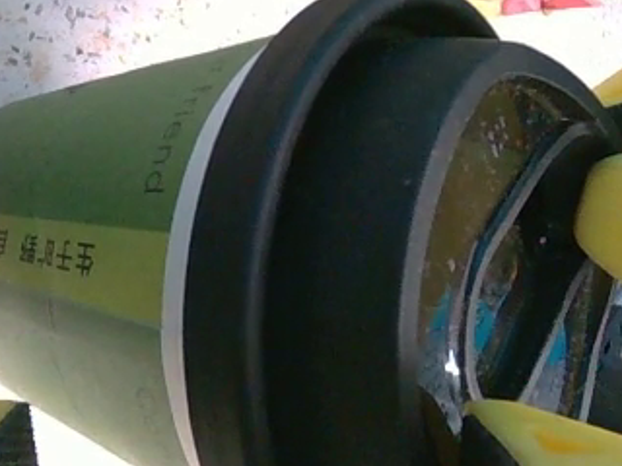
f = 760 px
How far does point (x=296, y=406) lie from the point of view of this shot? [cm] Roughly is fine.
8
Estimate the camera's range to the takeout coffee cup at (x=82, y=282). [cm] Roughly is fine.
10
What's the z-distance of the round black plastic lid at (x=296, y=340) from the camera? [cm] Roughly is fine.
8
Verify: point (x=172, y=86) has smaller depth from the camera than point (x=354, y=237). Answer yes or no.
No.
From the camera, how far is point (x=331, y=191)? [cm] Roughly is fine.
8
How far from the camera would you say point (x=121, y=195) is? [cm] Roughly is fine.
10
